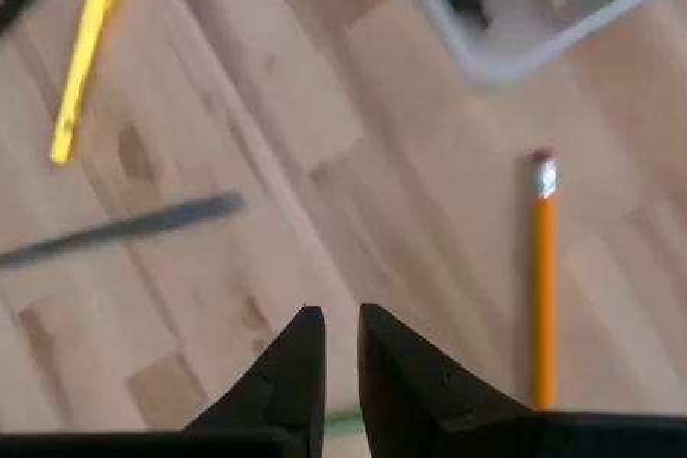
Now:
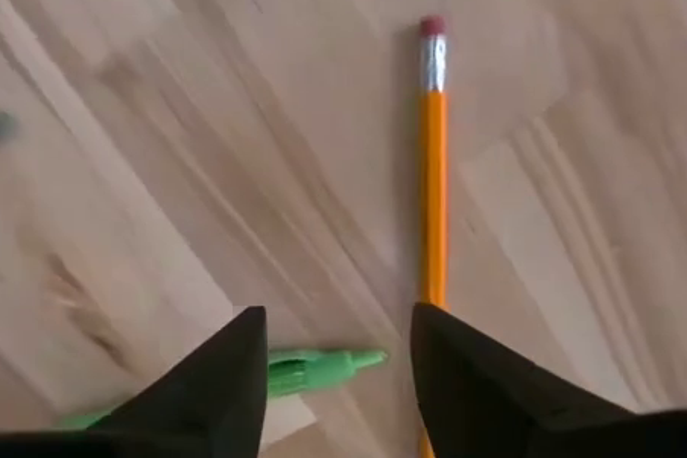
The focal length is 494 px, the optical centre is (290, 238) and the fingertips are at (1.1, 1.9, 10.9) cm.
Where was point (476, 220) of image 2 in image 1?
[576, 292]
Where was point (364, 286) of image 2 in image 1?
[486, 336]
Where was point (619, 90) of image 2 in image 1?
[685, 205]
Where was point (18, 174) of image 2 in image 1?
[239, 237]
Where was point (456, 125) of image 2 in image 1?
[562, 222]
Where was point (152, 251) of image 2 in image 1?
[324, 299]
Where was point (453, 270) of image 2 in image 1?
[559, 328]
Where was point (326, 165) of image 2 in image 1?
[462, 244]
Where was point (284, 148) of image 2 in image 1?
[433, 231]
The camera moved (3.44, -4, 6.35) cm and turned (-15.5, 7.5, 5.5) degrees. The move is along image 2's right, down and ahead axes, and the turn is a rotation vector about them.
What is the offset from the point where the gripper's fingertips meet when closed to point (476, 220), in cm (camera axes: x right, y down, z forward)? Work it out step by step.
In image 1: (576, 292)
Lens distortion: small
Without the rotation = (576, 292) rotated by (15.5, -7.5, -5.5) degrees = (496, 135)
Disparity in y = 135 - 220 = -85 px
Pixels from centre = 135 - 238 = -103 px
Depth = (focal length * move down - pixels from centre * move ahead) / disparity = (494 * (-4) - (-103) * 6.35) / (-85) = (-1976 - (-654.05)) / (-85) = -1321.95 / (-85) = 15.6 cm
Right of the camera = (x - centre x) * depth / focal length = (476 - 290) * 15.6 / 494 = 5.9 cm
Down from the camera = (y - centre y) * depth / focal length = (220 - 238) * 15.6 / 494 = -0.6 cm
From the fingertips = (right, down, depth) - fingertips = (5.9, -0.6, 15.6) - (1.1, 1.9, 10.9) = (4.8, -2.5, 4.7) cm
Is that point where the fingertips would close? no
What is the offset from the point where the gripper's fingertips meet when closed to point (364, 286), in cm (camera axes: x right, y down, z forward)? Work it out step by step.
In image 1: (486, 336)
Lens distortion: small
Without the rotation = (486, 336) rotated by (15.5, -7.5, -5.5) degrees = (414, 185)
Disparity in y = 185 - 286 = -101 px
Pixels from centre = 185 - 238 = -53 px
Depth = (focal length * move down - pixels from centre * move ahead) / disparity = (494 * (-4) - (-53) * 6.35) / (-101) = (-1976 - (-336.55)) / (-101) = -1639.45 / (-101) = 16.2 cm
Right of the camera = (x - centre x) * depth / focal length = (364 - 290) * 16.2 / 494 = 2.4 cm
Down from the camera = (y - centre y) * depth / focal length = (286 - 238) * 16.2 / 494 = 1.6 cm
From the fingertips = (right, down, depth) - fingertips = (2.4, 1.6, 16.2) - (1.1, 1.9, 10.9) = (1.3, -0.3, 5.3) cm
Is that point where the fingertips would close? no
